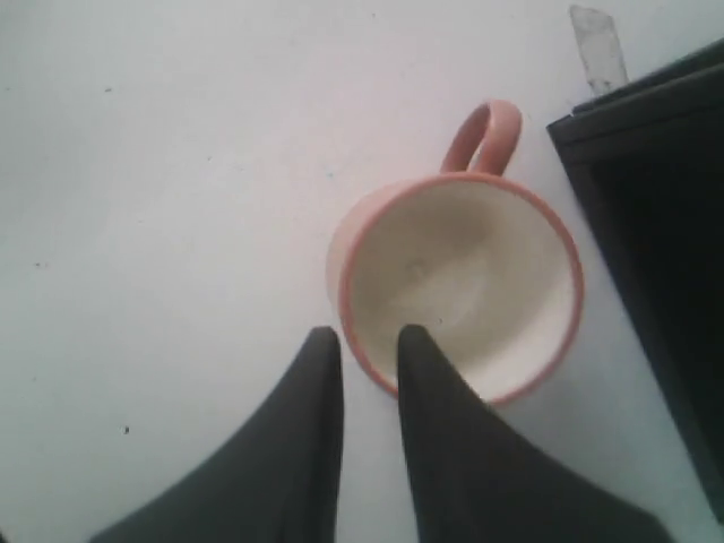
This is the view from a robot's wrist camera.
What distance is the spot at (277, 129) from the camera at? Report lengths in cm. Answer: 26.4
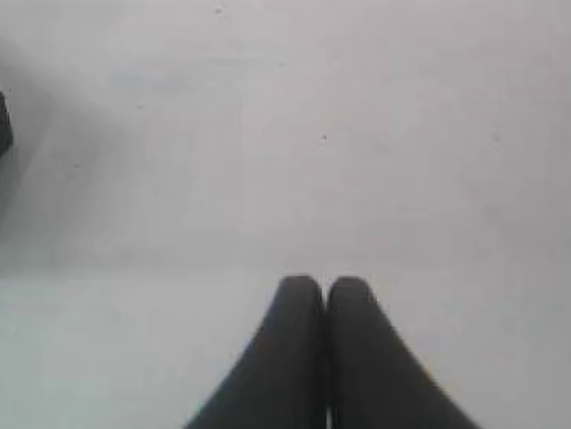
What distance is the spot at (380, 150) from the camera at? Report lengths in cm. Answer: 41.4
